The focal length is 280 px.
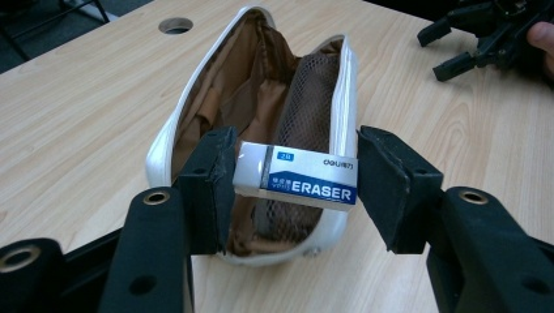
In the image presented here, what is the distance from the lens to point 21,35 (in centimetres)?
148.2

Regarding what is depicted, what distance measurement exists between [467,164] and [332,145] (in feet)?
0.641

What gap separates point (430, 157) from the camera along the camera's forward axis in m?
0.284

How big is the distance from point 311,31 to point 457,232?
1.348 feet

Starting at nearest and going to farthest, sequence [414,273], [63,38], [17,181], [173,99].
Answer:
1. [414,273]
2. [17,181]
3. [173,99]
4. [63,38]

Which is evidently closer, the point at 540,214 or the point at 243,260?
the point at 243,260

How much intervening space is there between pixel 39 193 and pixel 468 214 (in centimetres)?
30.4

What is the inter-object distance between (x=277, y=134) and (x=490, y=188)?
0.210 metres

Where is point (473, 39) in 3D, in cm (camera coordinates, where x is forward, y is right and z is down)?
(42.9, 30.0, -17.9)

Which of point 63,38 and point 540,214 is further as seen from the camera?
point 63,38

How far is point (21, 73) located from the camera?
1.098 ft

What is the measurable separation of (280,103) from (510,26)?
274 mm

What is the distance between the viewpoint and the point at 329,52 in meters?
0.283

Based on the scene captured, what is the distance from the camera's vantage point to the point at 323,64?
25.8 centimetres

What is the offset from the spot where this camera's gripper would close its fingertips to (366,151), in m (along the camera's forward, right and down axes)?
(-0.013, 0.021, -0.004)

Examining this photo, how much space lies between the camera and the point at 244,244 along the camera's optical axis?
0.174 metres

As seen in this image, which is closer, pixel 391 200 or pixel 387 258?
pixel 391 200

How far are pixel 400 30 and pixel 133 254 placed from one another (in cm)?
48.8

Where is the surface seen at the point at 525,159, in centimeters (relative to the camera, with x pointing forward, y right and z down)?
(28.8, 25.4, 0.3)

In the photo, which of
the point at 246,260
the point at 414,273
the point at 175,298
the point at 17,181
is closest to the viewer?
the point at 175,298

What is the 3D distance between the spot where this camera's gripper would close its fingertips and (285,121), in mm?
122

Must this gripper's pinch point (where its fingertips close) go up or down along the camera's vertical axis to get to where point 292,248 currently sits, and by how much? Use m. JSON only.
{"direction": "down", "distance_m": 0.047}

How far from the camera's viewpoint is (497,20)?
1.108 ft

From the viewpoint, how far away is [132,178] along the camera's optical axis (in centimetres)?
25.4

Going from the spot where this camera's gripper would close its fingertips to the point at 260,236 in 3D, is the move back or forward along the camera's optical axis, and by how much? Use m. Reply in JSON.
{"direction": "forward", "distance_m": 0.060}

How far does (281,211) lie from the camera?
6.67 inches

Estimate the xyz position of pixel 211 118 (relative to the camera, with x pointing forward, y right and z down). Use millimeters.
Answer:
(190, -44, -26)
